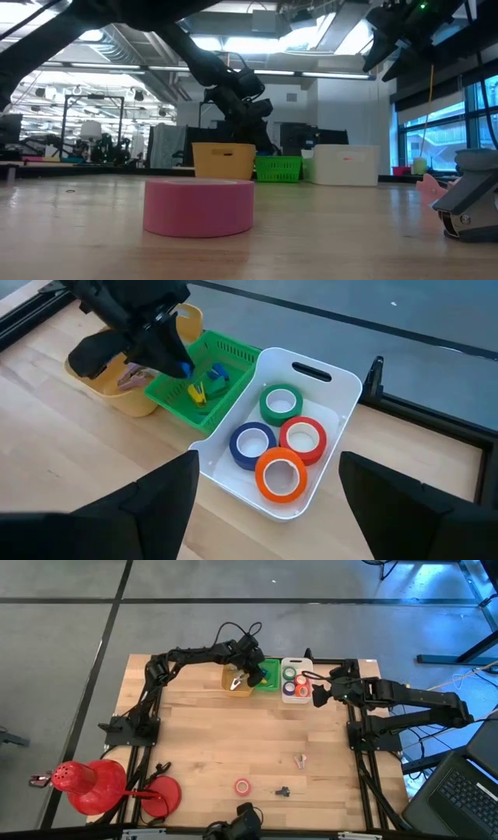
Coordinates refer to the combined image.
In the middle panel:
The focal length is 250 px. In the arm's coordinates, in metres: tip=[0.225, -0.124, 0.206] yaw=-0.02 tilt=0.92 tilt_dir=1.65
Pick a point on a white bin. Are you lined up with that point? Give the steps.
White bin: at (335, 381)
Where the gripper would land, going straight down: (280, 533)
Error right in the image ≈ 0.083 m
Error up in the image ≈ 0.175 m
Image right, in the arm's axes = (cos(yaw), sin(yaw)) = (cos(-0.02), sin(-0.02)) = (1.000, -0.020)
Image up, in the arm's axes = (-sin(yaw), cos(yaw)) = (0.020, 1.000)
Move = error right · image right + error up · image up = 0.083 · (1.000, -0.020) + 0.175 · (0.020, 1.000) = (0.087, 0.173) m
Target = tip + move = (0.225, -0.124) + (0.087, 0.173) = (0.312, 0.049) m
Length of the move = √(0.087² + 0.173²) = 0.194 m
Lined up (within 0.02 m)? 0.194 ≥ 0.02, so no
